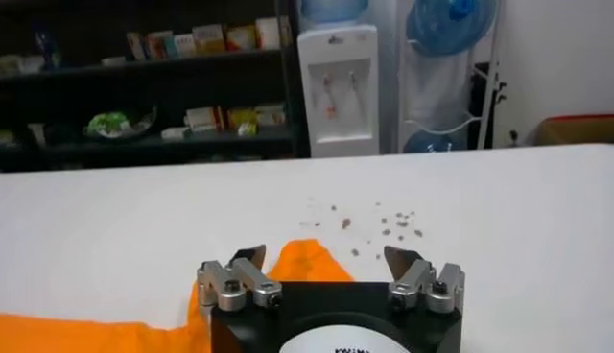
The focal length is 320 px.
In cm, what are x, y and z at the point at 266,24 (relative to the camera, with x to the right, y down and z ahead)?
(-18.0, -62.0, 126.4)

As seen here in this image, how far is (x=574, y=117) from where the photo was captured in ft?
4.994

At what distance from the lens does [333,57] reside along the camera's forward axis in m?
1.176

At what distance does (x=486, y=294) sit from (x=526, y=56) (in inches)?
63.92

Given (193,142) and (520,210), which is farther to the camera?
(193,142)

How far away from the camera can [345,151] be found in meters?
1.373

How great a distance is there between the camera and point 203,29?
4.730 feet

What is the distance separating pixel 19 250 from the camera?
1.130ft

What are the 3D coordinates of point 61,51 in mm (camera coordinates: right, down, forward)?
(-1337, -680, 1674)

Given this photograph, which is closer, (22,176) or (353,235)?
(353,235)

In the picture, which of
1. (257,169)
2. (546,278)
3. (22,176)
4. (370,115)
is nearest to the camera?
(546,278)

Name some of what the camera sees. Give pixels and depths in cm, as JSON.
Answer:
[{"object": "shirt", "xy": [310, 259], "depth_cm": 26.9}]

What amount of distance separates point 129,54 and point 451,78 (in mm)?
1648

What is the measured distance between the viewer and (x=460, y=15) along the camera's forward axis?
0.975 metres

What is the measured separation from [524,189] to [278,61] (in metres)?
1.405

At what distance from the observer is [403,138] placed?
141.7 cm

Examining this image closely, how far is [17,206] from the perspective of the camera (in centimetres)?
43.5

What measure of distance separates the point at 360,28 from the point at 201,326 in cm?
116.2
